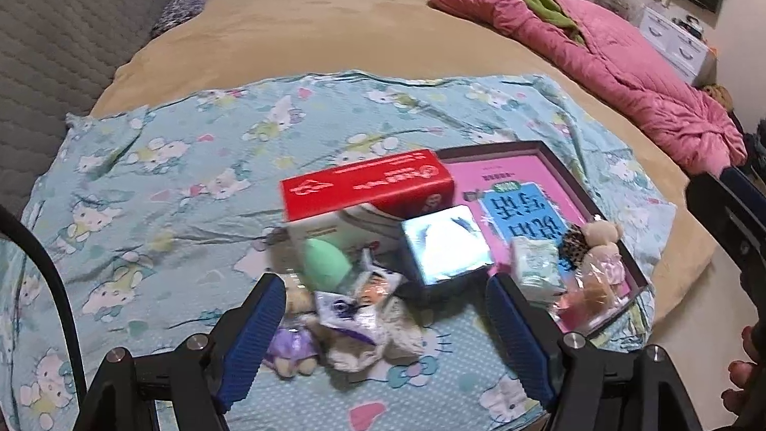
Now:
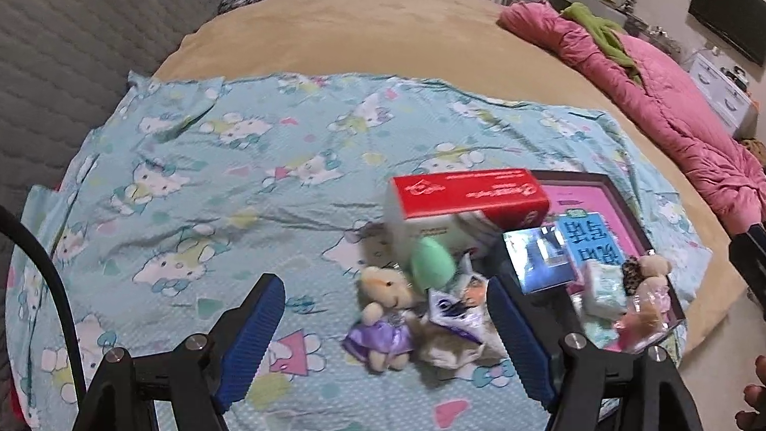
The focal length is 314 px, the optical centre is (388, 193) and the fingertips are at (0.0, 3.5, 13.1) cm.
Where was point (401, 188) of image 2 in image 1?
[287, 191]
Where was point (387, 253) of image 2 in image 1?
[292, 257]
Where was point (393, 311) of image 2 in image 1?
[292, 316]
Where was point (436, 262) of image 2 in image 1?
[324, 263]
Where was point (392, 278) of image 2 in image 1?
[288, 283]
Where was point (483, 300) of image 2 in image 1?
[381, 298]
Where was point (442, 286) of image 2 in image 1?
[333, 287]
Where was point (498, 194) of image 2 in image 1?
[391, 181]
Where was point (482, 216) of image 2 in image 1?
[372, 207]
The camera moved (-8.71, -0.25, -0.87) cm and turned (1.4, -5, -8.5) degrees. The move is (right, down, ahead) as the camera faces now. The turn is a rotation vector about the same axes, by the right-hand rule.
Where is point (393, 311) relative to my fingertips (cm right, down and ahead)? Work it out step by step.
In image 1: (292, 316)
Lens distortion: too large to triangulate
Estimated depth ~ 28.1 cm
Right of the camera ~ 0.5 cm
Down from the camera ~ 11.1 cm
Offset = (right, down, depth) - fingertips = (0.5, 11.1, 28.1) - (0.0, 3.5, 13.1) = (0.5, 7.6, 15.0) cm
Between the fingers? no
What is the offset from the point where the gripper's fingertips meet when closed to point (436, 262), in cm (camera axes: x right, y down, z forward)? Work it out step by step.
In image 1: (324, 263)
Lens distortion: small
Without the rotation = (324, 263) rotated by (-1.4, 5, 8.5) degrees = (342, 262)
Parallax in x = 342 - 436 = -94 px
Pixels from centre = 342 - 388 = -46 px
Depth = (focal length * move right - pixels from centre * move ahead) / parallax = (314 * (-8.71) - (-46) * (-0.87)) / (-94) = (-2734.94 - 40.02) / (-94) = -2774.96 / (-94) = 29.5 cm
Right of the camera ~ 4.7 cm
Down from the camera ~ 6.6 cm
Offset = (right, down, depth) - fingertips = (4.7, 6.6, 29.5) - (0.0, 3.5, 13.1) = (4.7, 3.1, 16.4) cm
Between the fingers? no
